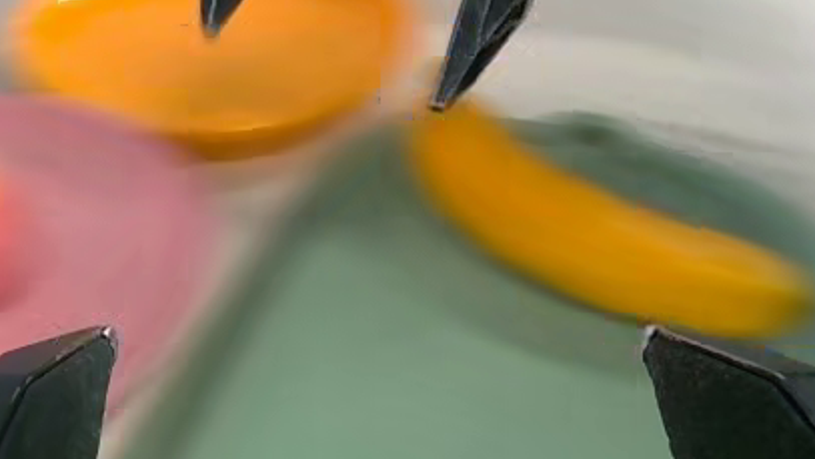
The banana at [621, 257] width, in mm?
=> 37 mm.
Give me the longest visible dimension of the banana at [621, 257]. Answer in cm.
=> 14.9 cm.
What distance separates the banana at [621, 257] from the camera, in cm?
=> 25.8 cm.
